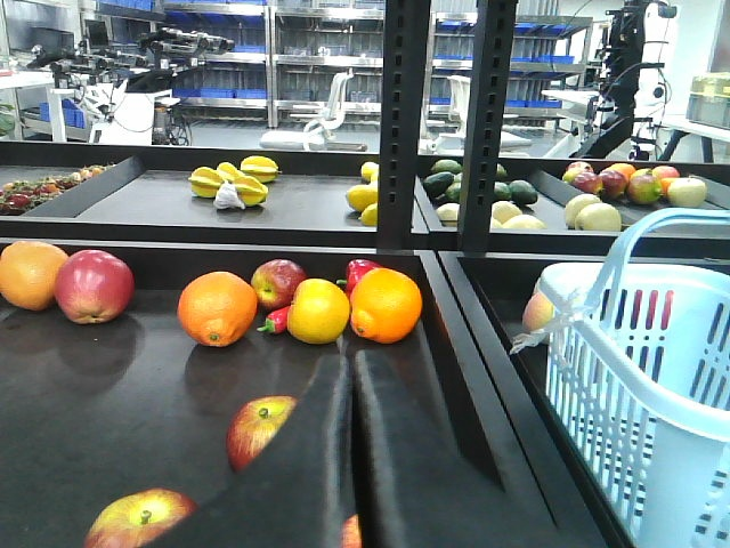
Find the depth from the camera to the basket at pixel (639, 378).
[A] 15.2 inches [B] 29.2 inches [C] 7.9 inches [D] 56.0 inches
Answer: A
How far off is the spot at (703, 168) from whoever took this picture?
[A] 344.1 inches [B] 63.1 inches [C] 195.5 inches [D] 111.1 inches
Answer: B
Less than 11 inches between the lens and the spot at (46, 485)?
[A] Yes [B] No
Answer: B
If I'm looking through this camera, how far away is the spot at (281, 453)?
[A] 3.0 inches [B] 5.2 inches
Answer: A
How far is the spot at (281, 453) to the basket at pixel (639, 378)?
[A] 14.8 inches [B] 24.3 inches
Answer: A
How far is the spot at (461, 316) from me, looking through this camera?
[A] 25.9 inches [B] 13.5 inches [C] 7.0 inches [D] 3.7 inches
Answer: A
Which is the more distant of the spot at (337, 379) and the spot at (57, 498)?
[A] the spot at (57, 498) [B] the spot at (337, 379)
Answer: A
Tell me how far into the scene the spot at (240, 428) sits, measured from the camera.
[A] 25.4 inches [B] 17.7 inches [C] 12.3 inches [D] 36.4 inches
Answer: B
